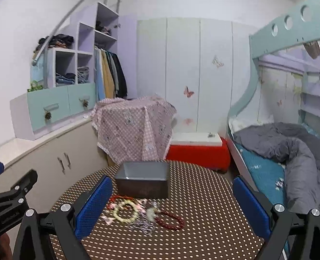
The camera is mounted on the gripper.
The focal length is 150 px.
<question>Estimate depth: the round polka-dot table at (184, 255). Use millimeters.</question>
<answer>208 mm.</answer>
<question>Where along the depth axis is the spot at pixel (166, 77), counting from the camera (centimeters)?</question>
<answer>169.4 cm.</answer>
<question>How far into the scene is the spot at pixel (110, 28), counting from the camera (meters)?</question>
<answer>1.509 m.</answer>
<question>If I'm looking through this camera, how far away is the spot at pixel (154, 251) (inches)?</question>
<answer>8.7 in.</answer>
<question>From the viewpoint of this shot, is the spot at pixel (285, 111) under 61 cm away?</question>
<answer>No.</answer>
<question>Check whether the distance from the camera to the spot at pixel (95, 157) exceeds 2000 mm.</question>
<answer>No.</answer>
